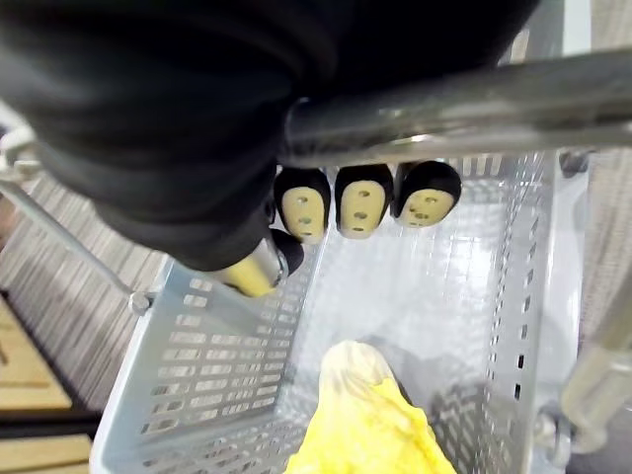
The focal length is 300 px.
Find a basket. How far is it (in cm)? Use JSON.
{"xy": [459, 300], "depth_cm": 32.8}
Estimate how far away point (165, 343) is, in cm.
24.9
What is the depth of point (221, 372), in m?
0.31
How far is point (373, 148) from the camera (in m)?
0.06
